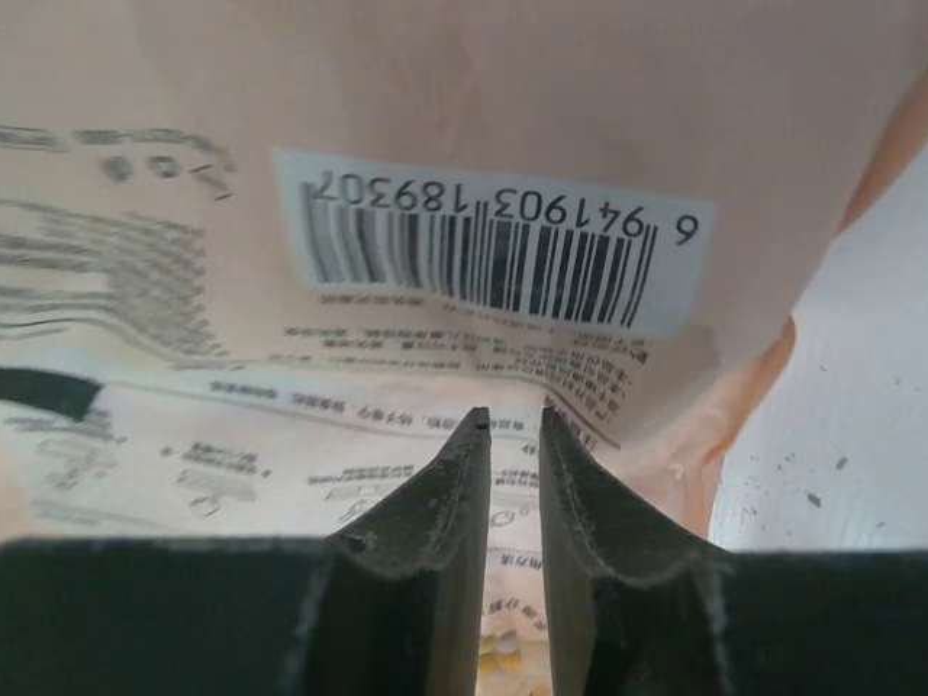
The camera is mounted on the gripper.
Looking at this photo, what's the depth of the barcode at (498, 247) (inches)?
4.4 in.
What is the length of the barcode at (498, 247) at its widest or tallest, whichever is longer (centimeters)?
7.6 cm.
